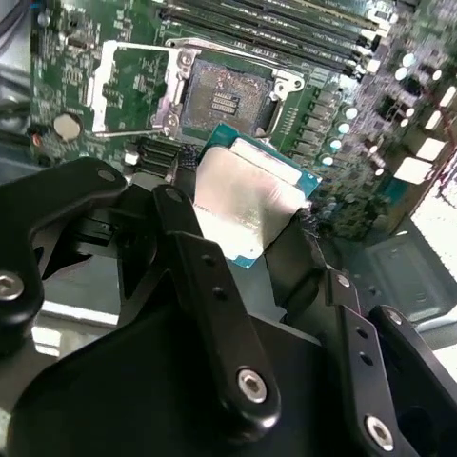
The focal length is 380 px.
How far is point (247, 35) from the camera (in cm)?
25.6
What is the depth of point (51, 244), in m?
0.089
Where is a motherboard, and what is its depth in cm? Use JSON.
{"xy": [327, 80], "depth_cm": 27.3}
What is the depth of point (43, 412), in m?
0.052
